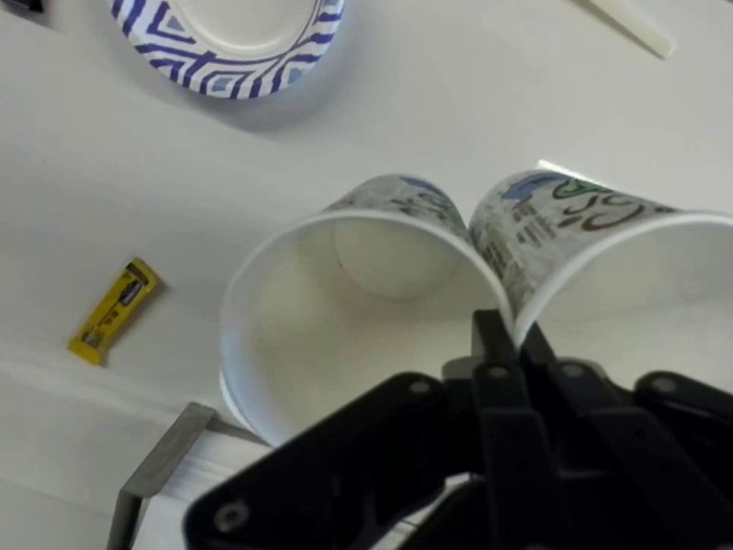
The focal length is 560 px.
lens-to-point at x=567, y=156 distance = 0.374 m
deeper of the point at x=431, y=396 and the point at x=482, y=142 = the point at x=482, y=142
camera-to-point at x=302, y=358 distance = 0.208 m
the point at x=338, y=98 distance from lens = 0.384 m
